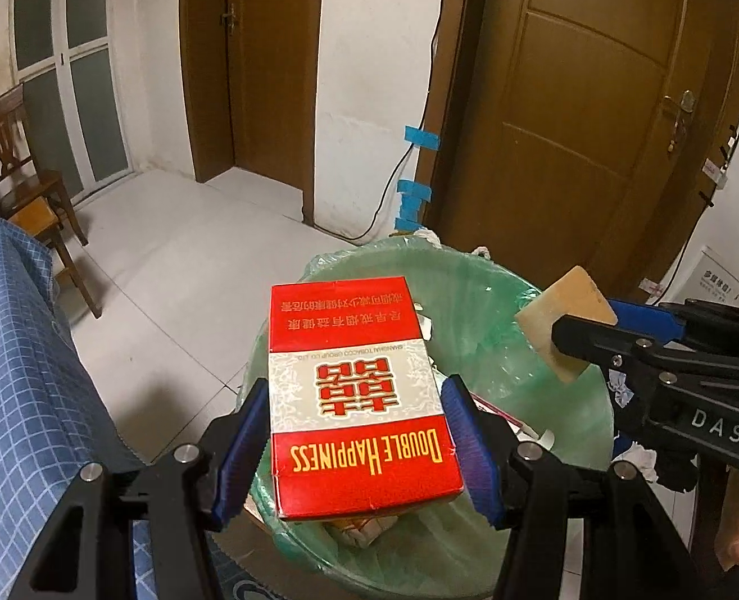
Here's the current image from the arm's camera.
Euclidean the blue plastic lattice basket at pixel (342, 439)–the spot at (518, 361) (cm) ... not found
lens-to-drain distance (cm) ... not in frame
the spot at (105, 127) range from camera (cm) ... 159.5
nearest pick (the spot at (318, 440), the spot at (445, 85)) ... spot at (318, 440)
